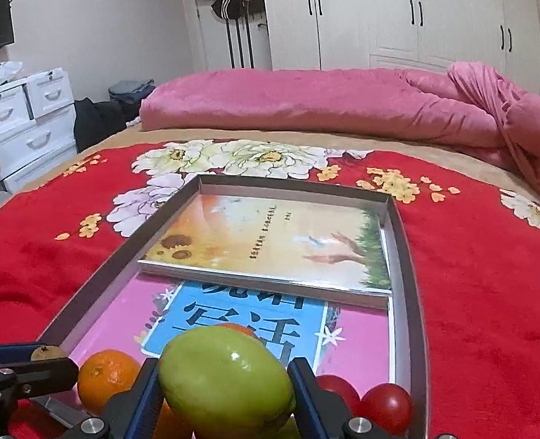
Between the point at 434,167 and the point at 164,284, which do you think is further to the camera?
the point at 434,167

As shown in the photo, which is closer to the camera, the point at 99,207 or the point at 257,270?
the point at 257,270

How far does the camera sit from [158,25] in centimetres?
243.4

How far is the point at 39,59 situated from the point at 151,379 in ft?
6.958

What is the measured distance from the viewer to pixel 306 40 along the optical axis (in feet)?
7.495

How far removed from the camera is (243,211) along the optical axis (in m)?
0.325

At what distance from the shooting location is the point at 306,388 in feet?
0.290

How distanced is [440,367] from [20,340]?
0.321 m

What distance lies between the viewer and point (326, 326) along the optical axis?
7.86 inches

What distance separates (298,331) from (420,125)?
604 millimetres

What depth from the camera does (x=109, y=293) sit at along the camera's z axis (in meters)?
0.216

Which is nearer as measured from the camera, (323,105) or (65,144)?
(323,105)

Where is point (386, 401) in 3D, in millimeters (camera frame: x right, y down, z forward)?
(60, 84, 125)

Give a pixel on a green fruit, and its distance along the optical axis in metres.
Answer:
(226,389), 0.082 metres

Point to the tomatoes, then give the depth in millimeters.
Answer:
[386,407], 122 millimeters

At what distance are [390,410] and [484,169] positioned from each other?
59.9 centimetres

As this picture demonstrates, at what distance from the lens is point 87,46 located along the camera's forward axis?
170.2cm

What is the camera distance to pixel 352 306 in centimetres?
21.6

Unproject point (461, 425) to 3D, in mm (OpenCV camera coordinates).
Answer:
(118, 108, 126)
